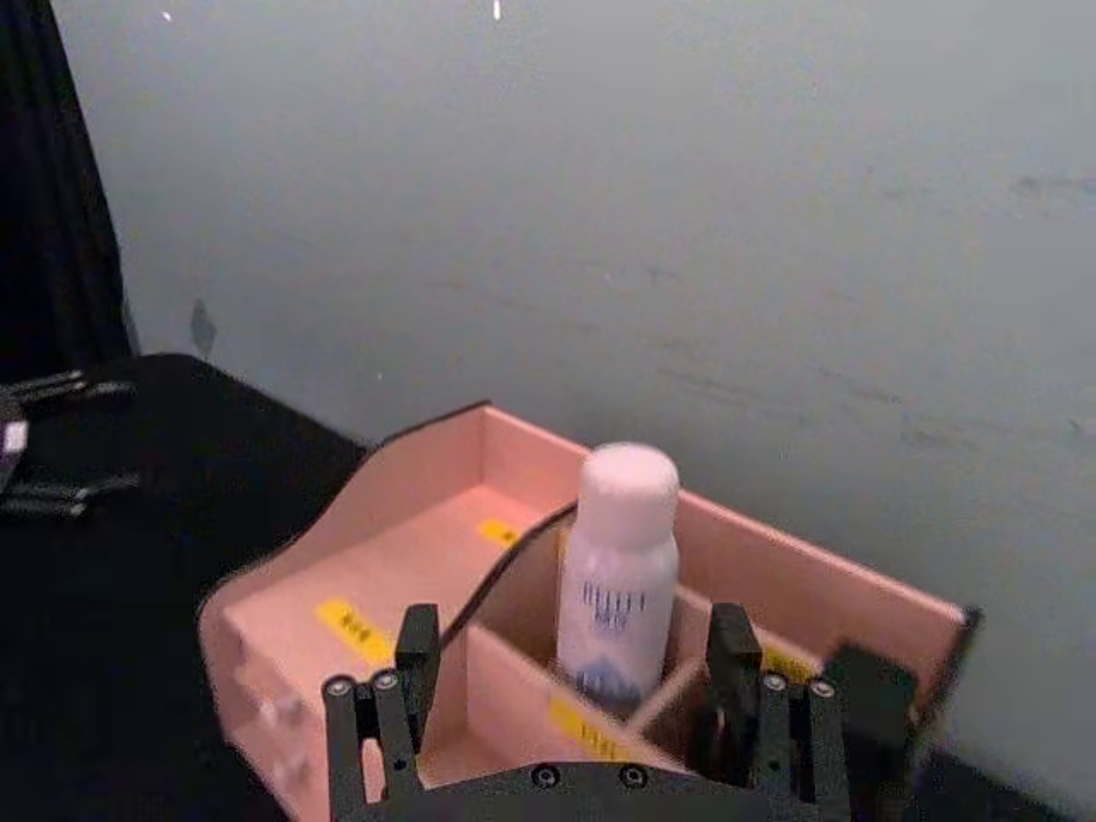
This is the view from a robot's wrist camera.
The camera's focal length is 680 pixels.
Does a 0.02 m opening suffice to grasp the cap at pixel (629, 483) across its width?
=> no
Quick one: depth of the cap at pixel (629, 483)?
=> around 23 cm
